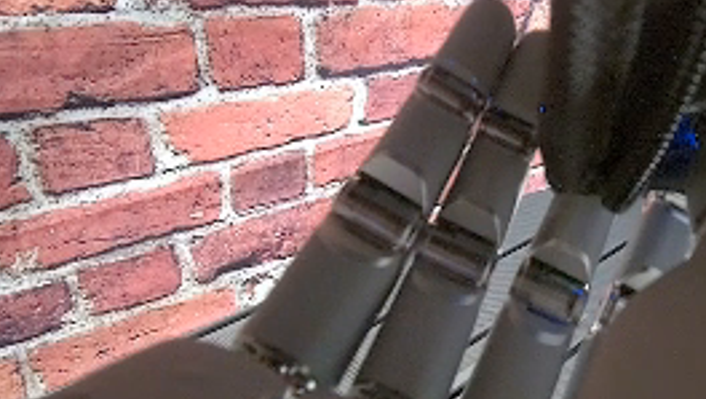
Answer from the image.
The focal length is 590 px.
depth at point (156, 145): 619 mm
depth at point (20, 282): 626 mm
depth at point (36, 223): 608 mm
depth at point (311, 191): 729 mm
